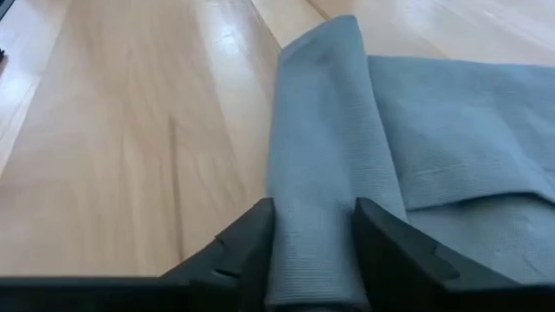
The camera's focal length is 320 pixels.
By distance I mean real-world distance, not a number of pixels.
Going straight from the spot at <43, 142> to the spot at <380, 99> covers 6.3 inches.
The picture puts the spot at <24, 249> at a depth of 4.4 inches.
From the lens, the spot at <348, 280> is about 3.7 inches away.
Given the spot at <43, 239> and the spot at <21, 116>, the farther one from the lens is the spot at <21, 116>.
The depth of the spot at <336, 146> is 5.1 inches.
